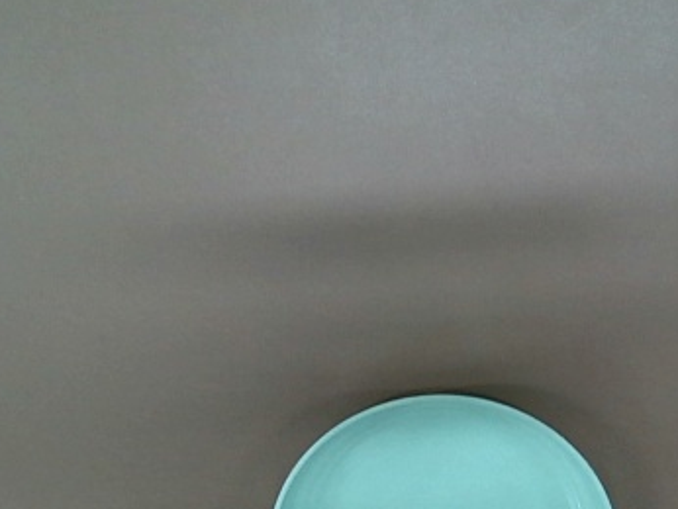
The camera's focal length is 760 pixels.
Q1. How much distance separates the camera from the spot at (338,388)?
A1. 43.3 centimetres

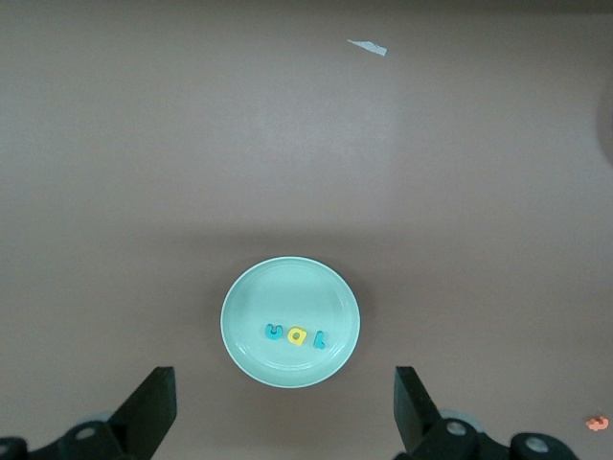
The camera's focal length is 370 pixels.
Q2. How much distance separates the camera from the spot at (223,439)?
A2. 58.4 centimetres

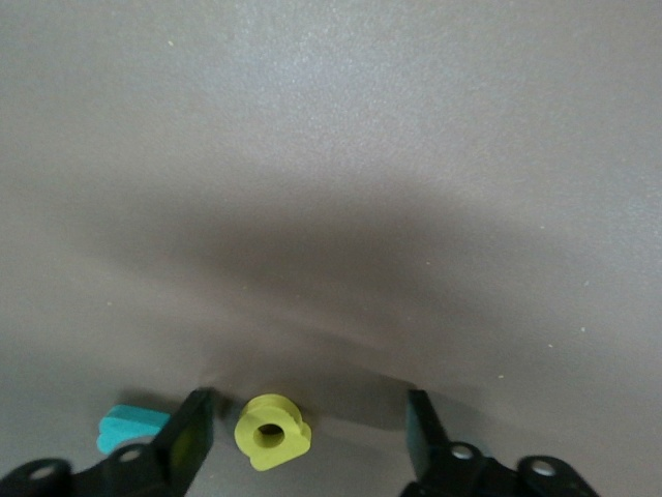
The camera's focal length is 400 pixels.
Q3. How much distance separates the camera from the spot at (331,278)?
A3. 14.0 centimetres

